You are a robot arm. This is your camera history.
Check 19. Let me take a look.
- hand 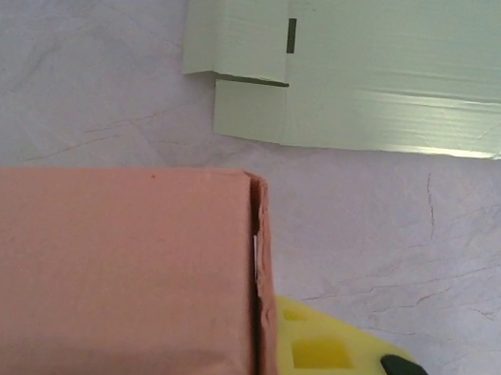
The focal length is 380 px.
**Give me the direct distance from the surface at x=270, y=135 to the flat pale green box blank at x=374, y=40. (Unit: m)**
0.082

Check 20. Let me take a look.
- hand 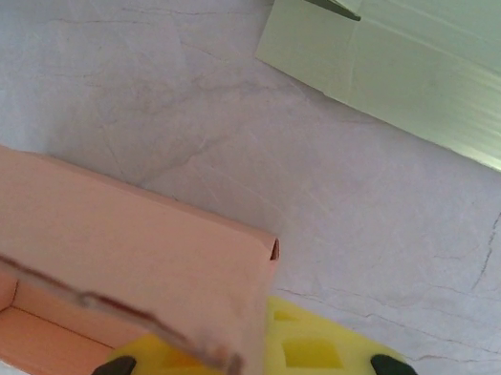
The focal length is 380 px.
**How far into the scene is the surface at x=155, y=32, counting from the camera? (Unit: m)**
0.205

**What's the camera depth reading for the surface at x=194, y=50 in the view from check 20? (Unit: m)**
0.203

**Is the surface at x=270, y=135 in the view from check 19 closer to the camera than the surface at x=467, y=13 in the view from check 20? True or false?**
false

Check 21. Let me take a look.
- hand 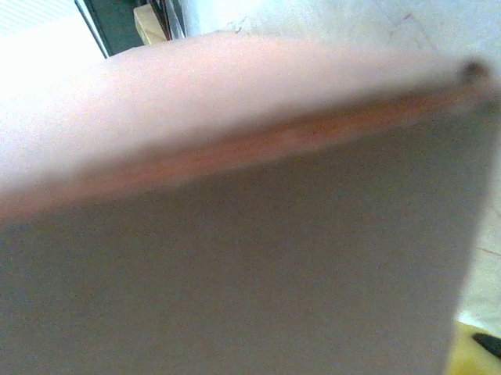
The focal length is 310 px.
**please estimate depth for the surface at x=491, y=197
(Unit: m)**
0.060

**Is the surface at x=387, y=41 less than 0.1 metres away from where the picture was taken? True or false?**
true

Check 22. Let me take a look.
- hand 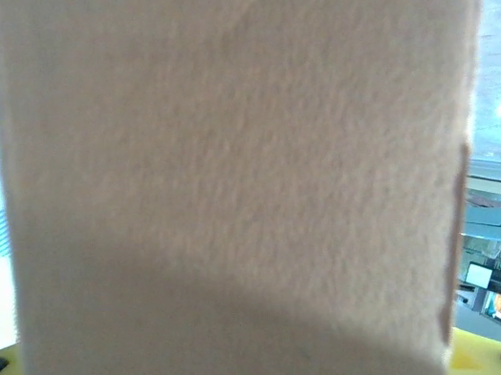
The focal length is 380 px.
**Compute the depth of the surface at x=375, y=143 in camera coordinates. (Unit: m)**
0.050

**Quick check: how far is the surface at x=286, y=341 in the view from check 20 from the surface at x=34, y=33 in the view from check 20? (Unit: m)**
0.232

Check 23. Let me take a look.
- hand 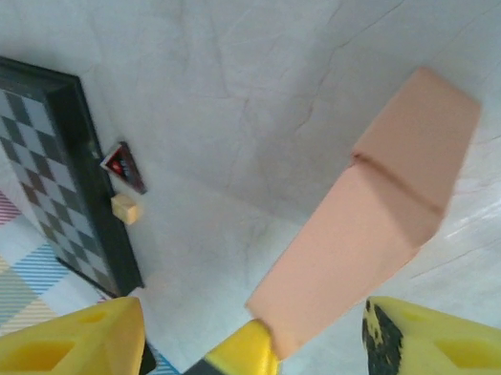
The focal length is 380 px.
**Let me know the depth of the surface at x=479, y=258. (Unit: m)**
0.250

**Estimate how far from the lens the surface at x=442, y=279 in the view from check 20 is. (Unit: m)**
0.196

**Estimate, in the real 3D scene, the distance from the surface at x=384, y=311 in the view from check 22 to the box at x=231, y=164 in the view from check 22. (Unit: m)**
0.029

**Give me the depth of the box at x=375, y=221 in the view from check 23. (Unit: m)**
0.144

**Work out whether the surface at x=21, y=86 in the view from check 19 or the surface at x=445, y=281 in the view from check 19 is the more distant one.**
surface at x=445, y=281 in the view from check 19

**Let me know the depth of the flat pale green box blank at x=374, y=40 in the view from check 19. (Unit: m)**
0.218

